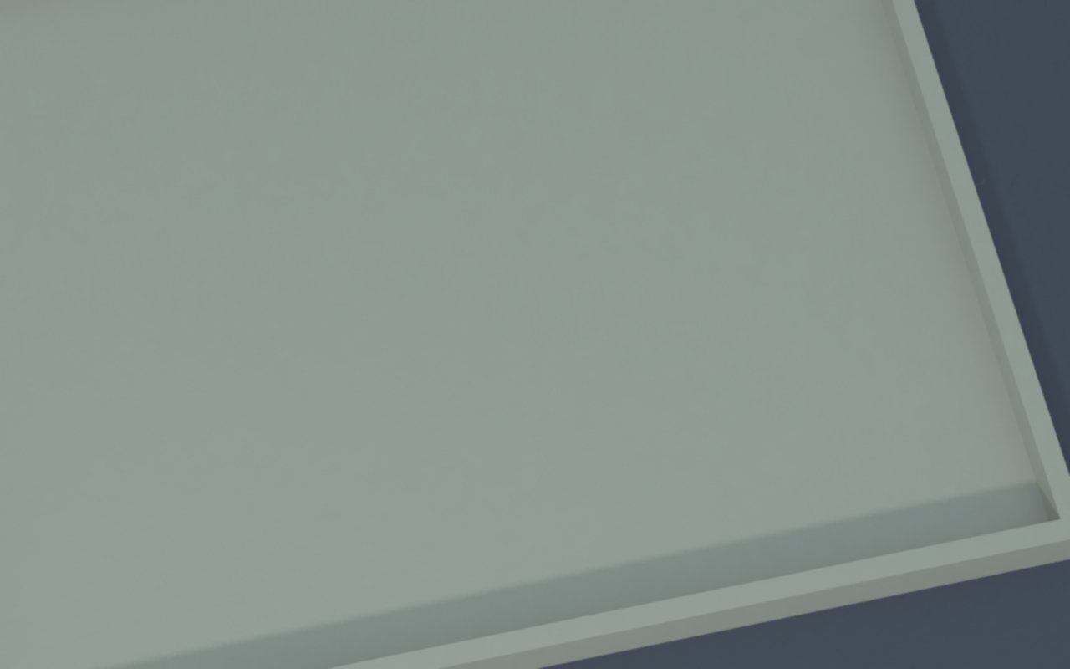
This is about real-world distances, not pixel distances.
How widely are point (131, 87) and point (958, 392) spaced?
0.196 meters

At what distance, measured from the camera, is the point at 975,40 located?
0.843 m

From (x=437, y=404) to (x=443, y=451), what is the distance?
0.037 feet

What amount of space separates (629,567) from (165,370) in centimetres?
10.9

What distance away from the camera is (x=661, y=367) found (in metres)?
0.798

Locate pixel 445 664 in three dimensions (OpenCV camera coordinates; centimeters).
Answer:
(-1.8, 6.8, 75.6)

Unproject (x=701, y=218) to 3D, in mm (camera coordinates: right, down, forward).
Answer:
(37, -26, 815)

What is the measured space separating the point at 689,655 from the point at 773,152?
0.398 feet

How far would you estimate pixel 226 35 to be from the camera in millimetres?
831

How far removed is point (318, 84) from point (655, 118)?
76 mm

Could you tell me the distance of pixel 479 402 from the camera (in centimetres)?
79.3

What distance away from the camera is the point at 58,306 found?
79.8 cm

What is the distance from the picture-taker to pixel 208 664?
2.503 ft

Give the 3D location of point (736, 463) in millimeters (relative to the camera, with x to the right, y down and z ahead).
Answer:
(43, 28, 789)

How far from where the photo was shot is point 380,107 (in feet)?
2.704

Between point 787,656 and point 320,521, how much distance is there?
10.2 centimetres

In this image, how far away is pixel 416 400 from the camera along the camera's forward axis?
0.792 m

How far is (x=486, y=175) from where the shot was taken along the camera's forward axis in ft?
2.683
